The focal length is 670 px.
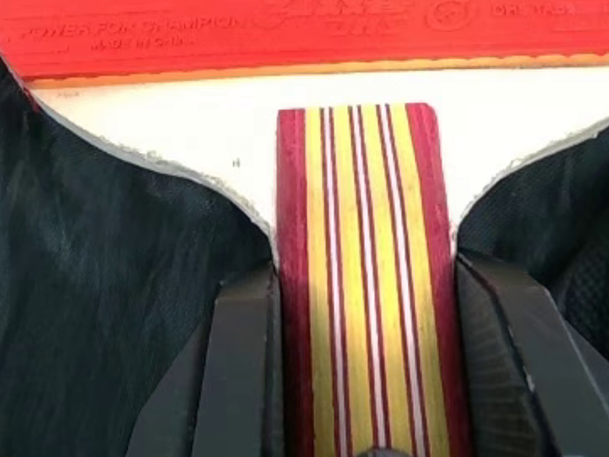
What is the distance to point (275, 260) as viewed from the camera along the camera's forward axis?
0.10 meters

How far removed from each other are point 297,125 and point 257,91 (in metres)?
0.01

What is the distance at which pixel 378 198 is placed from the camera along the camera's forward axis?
0.316 ft

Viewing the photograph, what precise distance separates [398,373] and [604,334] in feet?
0.16

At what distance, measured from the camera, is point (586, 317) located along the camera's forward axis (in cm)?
11.5

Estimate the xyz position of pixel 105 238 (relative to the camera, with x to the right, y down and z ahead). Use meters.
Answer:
(-0.037, 0.002, 0.123)

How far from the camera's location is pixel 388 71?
0.11 meters

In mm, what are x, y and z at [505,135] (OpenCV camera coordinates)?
(32, -15, 108)

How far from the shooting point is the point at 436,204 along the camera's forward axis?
0.10 m

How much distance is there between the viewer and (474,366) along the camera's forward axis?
0.08 metres

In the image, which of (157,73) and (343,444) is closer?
(343,444)

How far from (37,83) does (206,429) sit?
77 millimetres

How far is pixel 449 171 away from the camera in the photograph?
0.10m

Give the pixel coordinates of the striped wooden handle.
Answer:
(358, 201)

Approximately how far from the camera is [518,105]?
0.11 metres

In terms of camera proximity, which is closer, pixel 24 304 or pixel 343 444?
pixel 343 444

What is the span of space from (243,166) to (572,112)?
5.5cm
